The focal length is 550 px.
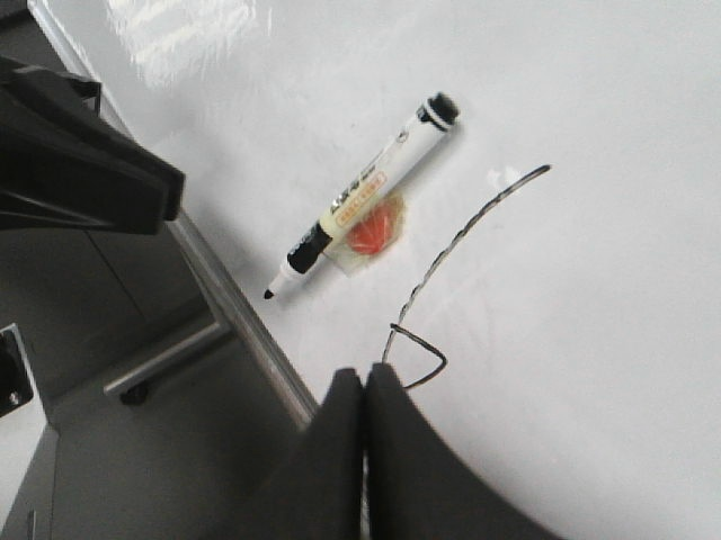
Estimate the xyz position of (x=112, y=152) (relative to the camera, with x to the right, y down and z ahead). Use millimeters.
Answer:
(-90, -38, 197)

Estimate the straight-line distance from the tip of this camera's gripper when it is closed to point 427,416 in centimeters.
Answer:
14.6

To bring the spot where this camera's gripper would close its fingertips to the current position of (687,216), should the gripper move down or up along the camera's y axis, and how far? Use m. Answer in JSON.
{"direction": "up", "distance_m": 0.046}

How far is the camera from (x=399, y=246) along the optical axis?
0.27 metres

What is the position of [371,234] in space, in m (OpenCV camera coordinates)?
(0.003, -0.012, 0.282)

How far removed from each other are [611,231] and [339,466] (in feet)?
0.54

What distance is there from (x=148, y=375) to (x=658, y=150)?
1320 millimetres

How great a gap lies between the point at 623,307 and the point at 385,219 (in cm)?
11.9

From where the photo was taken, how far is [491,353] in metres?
0.23

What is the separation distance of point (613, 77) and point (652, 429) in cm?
12.7

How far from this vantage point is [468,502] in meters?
0.07

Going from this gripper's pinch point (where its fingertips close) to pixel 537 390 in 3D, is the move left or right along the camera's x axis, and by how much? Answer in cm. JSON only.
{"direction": "right", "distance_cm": 6.8}

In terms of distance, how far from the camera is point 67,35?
60.1 centimetres

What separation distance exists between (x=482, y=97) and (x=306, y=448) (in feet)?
0.66

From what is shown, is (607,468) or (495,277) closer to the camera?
(607,468)

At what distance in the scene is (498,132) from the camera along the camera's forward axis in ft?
0.78

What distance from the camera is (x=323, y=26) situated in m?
0.32

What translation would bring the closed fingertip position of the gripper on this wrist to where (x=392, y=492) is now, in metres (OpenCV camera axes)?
(0.003, -0.002, -0.047)

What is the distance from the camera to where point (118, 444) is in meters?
1.27

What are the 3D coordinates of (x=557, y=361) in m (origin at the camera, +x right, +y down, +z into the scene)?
(0.075, 0.040, 0.215)

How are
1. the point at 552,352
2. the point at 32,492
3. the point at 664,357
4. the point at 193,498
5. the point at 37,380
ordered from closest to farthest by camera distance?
1. the point at 664,357
2. the point at 552,352
3. the point at 32,492
4. the point at 37,380
5. the point at 193,498

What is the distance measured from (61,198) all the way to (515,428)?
7.65 inches

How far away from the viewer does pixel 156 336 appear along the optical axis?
1.33 meters

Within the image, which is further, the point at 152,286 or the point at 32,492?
the point at 152,286

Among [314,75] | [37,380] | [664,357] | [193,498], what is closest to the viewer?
[664,357]

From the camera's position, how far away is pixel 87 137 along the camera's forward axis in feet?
0.64

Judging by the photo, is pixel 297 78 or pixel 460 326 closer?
pixel 460 326
